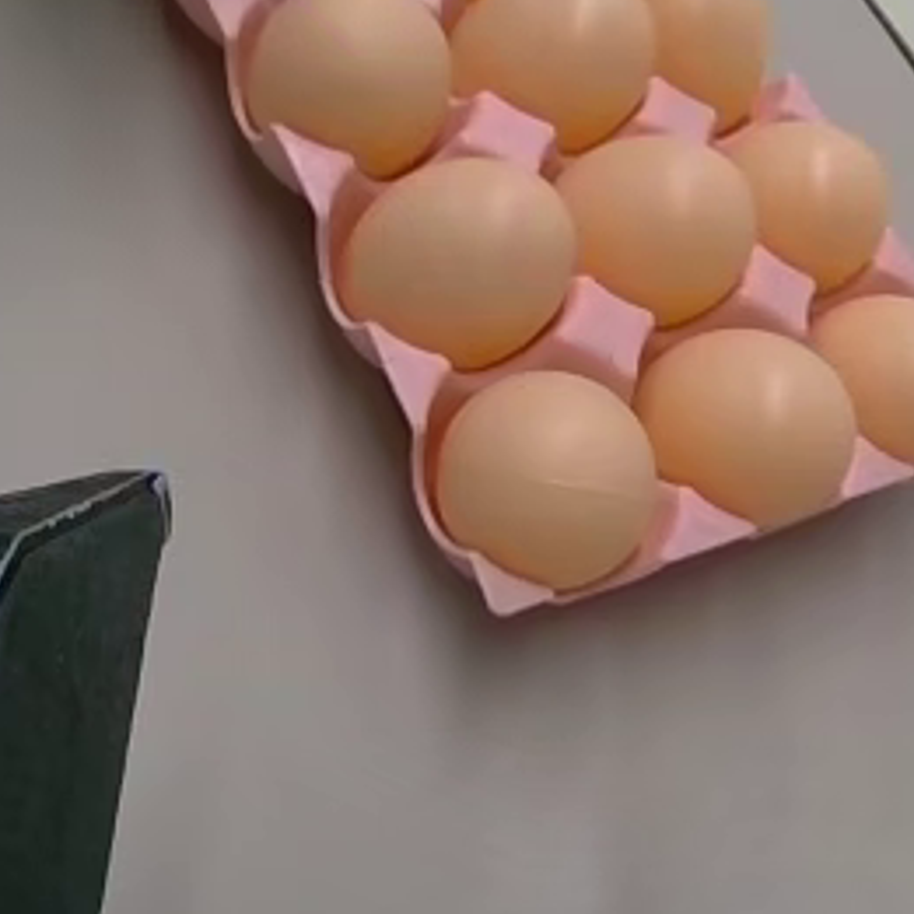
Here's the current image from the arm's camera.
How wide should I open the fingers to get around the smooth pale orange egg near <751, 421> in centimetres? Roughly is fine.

Roughly 4 centimeters.

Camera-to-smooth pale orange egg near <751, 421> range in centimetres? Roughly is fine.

Roughly 26 centimeters.

